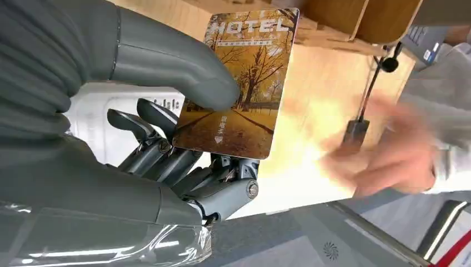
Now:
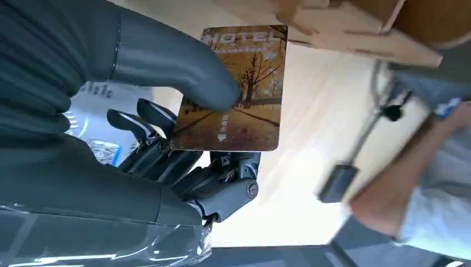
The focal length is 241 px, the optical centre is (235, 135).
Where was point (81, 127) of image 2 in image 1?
hidden
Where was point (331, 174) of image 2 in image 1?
[345, 129]
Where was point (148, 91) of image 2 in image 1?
hidden
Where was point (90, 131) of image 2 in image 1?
hidden
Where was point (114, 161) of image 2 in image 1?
hidden
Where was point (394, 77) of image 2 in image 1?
hidden
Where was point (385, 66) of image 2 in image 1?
hidden
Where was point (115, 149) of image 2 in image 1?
hidden
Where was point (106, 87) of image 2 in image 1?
hidden
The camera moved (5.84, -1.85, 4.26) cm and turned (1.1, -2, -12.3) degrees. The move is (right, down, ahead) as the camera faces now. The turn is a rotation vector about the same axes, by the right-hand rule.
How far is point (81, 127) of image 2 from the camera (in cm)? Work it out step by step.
In image 1: hidden, so can't triangulate
Depth by eye ≈ 17.2 cm
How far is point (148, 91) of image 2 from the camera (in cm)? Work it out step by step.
In image 1: hidden, so can't triangulate
Depth by eye ≈ 18.2 cm
